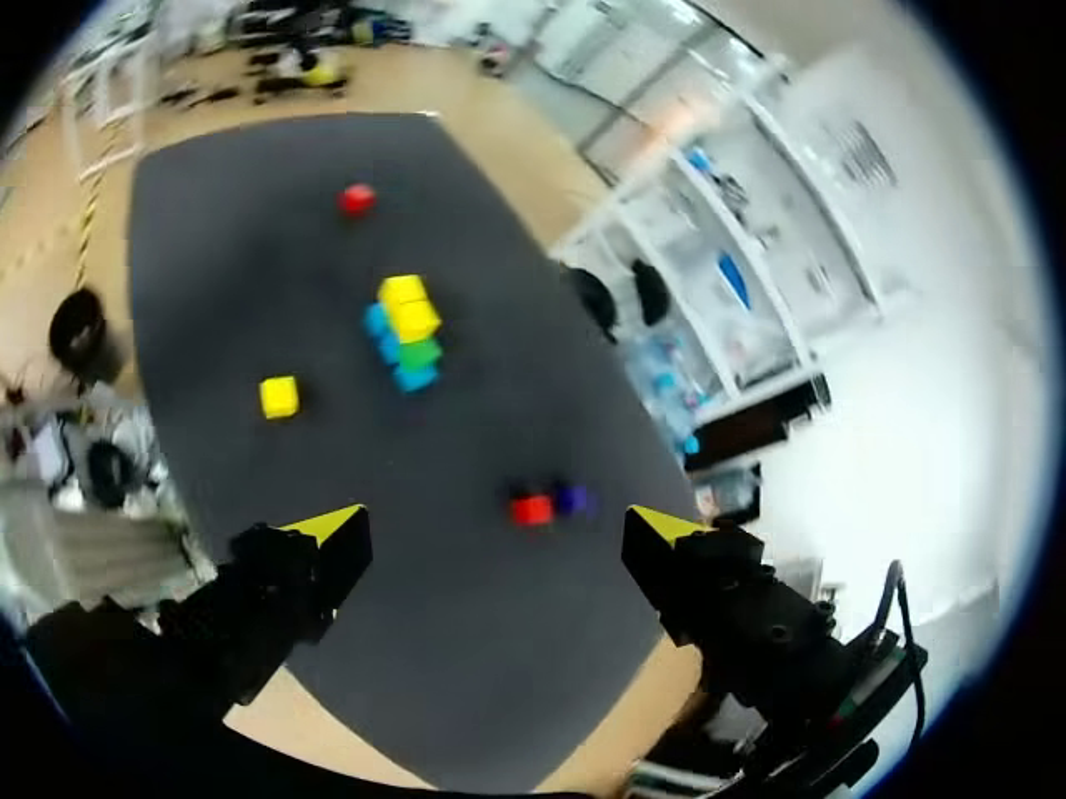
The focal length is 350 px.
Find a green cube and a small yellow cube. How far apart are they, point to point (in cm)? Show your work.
Green cube: at (420, 353), depth ≈ 35.4 cm
Small yellow cube: at (402, 290), depth ≈ 33.4 cm
Gap in the image plane ≈ 6.5 cm
Depth gap = 35.4 − 33.4 = 2.0 cm
Straight-line distance = √(gap in the image plane² + depth gap²) = √(6.5² + 2.0²) = 6.8 cm
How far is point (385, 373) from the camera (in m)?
0.388
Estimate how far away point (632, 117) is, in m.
2.525
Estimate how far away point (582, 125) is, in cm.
287.1
